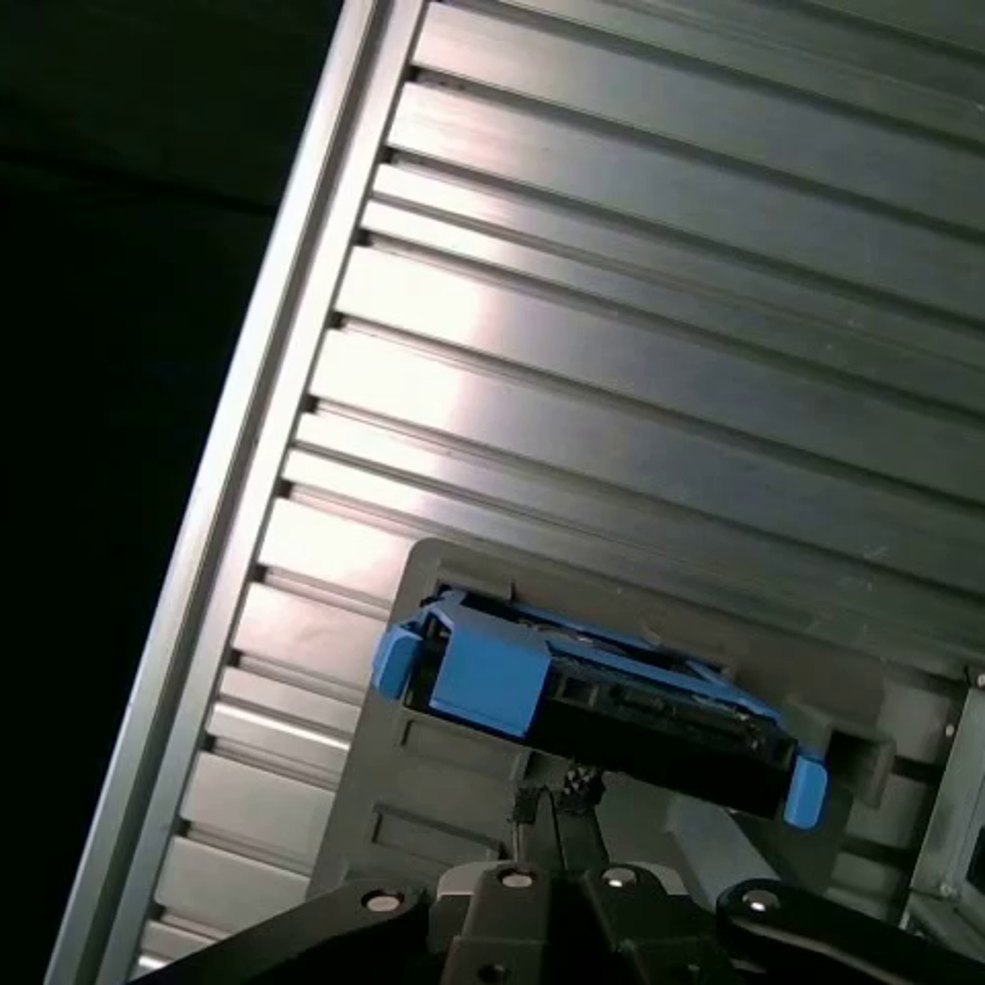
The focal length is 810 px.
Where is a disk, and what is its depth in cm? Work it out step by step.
Position in the image: (596, 704)
Opposite edges: (387, 632), (825, 772)
Span in the image = √((825 - 387)² + (772 - 632)²) = 460 px
Physical span ≈ 11.3 cm
Distance = focal length × physical span / span in the image = 810 × 11.3 / 460 = 19.9 cm
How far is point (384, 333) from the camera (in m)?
0.367
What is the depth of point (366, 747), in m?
0.352
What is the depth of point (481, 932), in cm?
9.7
